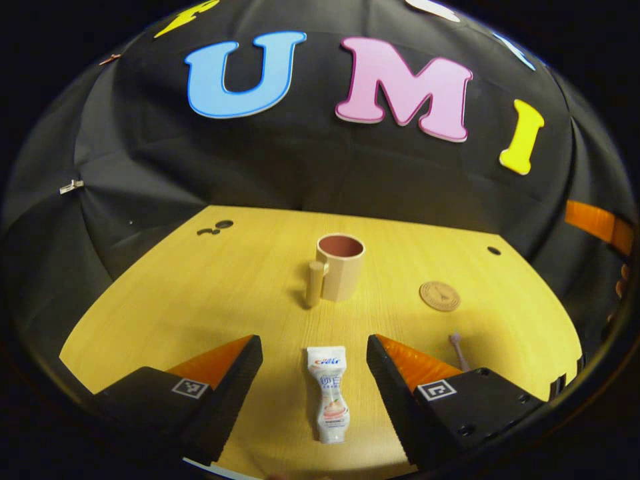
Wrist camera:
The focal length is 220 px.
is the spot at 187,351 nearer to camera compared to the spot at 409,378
no

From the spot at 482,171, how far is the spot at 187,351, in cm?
81.9

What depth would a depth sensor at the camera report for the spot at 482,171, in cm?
46.4

